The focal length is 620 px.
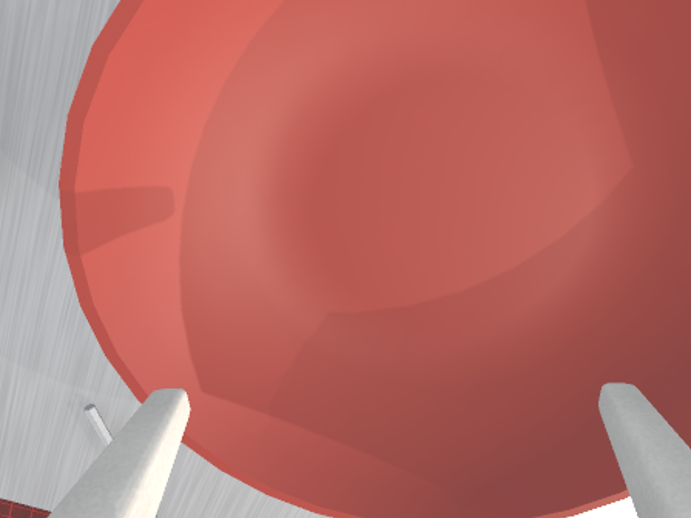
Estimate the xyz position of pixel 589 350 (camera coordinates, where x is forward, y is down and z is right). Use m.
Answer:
(0.169, 0.026, 0.069)

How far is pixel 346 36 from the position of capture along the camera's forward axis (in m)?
0.132

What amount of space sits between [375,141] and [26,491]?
180mm

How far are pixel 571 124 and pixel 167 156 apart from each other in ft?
0.304

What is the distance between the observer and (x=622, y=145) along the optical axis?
0.143 metres

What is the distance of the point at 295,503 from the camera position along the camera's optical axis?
0.557 ft

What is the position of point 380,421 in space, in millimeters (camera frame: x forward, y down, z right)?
(180, 47, 10)

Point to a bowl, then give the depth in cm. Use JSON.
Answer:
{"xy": [469, 179], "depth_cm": 15.1}

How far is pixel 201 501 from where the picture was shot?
0.226 m

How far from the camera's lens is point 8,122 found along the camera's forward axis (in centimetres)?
15.6

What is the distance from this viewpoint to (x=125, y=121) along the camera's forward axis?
0.125 m

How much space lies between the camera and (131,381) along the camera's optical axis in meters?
0.150

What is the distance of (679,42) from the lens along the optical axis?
0.120 meters

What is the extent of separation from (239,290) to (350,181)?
41mm

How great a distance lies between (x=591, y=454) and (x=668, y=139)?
0.287 feet
